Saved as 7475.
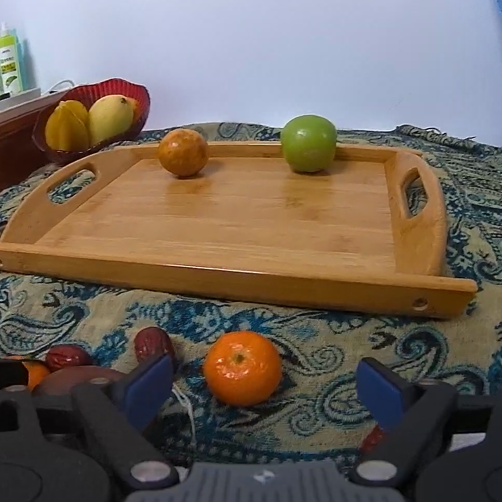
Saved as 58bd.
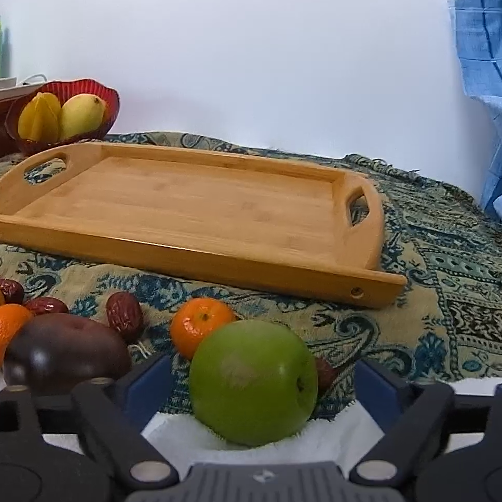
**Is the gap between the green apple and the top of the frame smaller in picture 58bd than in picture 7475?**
No.

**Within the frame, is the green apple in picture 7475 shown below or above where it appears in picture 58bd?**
Above.

